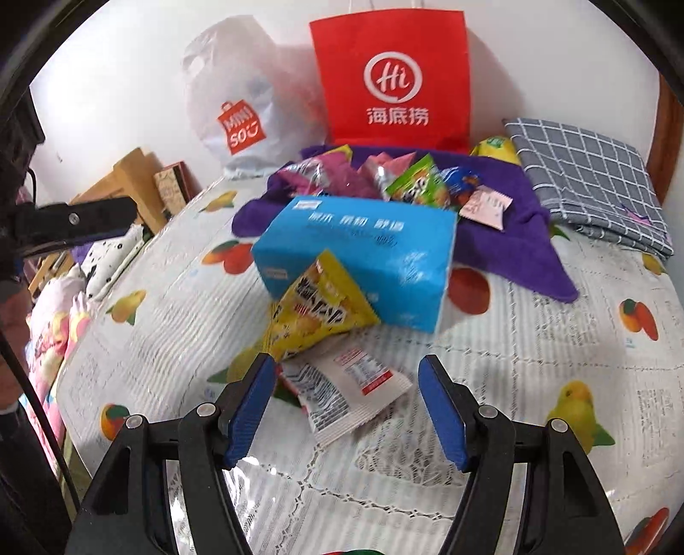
How far does the camera sit from the white snack packet at (346, 384) (cm)? 15.5 cm
The fruit-print bedcover at (555, 376) is how far from the camera (cm)? 14.8 cm
Could you estimate how far point (440, 99) is from the camera (cm)? 28.5 cm
Guess how far the yellow snack bag at (316, 308) is from the lens. I need it in cm. 17.3 cm
In three-dimensional space, how far apart are the white snack packet at (346, 384) and the fruit-print bedcover at (555, 376) (cm)? 16.1 cm
Does point (255, 489) fall at a range of less than 6 cm from the camera? Answer yes or no. no
Point (134, 205) vs the blue tissue box at (364, 252): is the first one nearer the camera? Answer yes or no. yes
